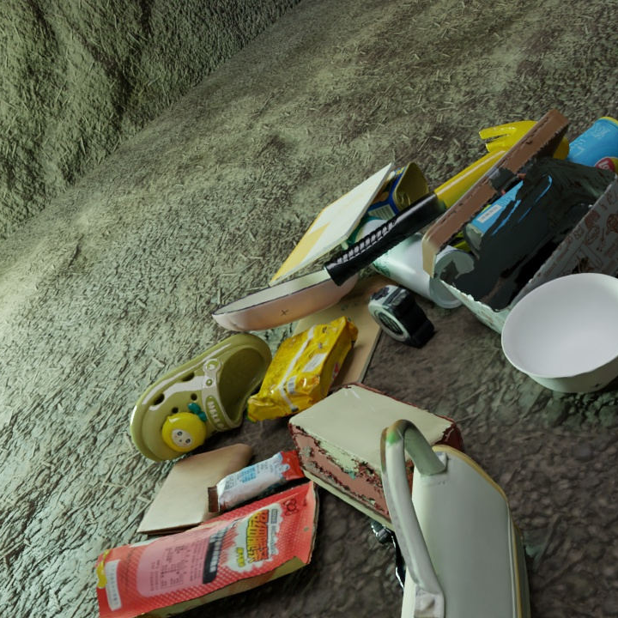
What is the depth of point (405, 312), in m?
0.85
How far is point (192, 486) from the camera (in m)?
0.83
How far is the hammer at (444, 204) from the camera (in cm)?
89.9
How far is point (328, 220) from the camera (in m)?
1.05
